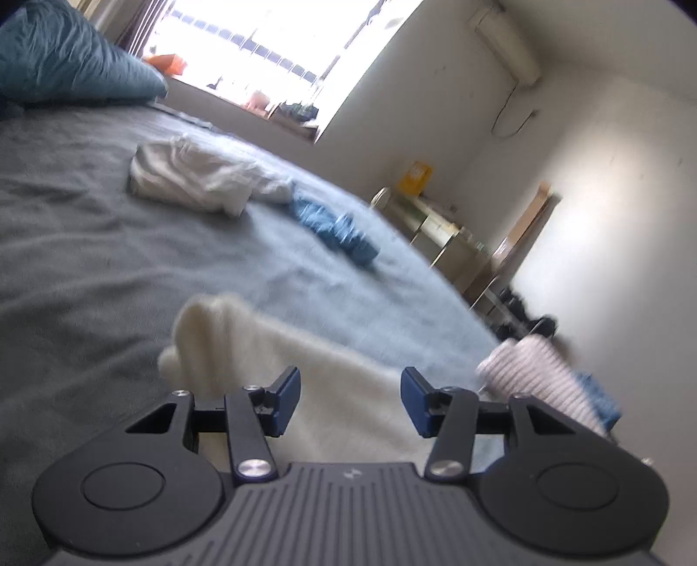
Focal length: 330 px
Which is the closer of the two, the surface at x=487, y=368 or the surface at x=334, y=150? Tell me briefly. The surface at x=487, y=368 is the nearer one.
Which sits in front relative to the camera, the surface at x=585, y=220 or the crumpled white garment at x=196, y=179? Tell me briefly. The crumpled white garment at x=196, y=179, it seems.
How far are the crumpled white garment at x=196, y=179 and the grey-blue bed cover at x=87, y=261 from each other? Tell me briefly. roughly 1.1 ft
